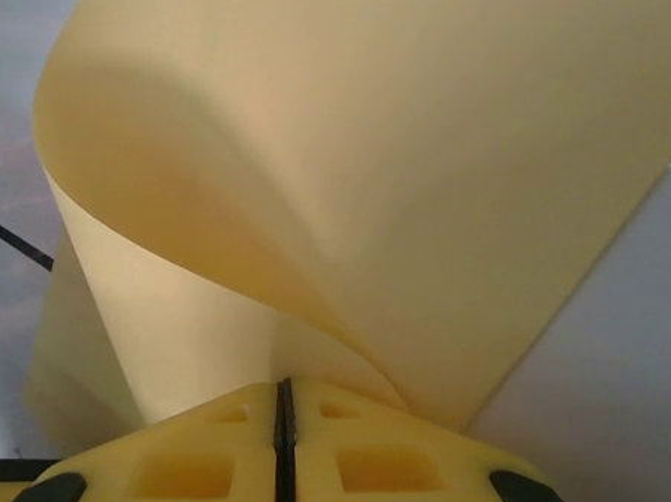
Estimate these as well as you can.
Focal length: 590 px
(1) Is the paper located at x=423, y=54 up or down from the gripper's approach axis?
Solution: Up.
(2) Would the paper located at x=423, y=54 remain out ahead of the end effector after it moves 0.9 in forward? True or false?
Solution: False.
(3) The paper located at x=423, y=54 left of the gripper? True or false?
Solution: False.
